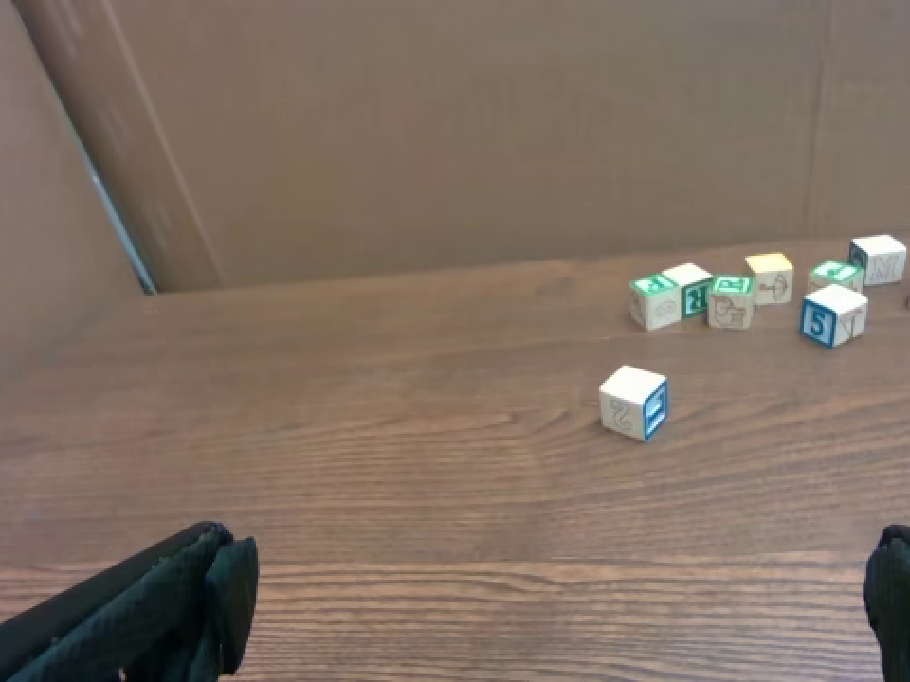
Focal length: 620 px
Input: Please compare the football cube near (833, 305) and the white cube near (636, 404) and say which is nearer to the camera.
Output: white cube
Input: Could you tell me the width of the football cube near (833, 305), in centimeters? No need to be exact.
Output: 4
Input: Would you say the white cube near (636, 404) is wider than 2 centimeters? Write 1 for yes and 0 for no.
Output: 1
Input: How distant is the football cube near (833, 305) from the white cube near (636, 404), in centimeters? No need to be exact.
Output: 16
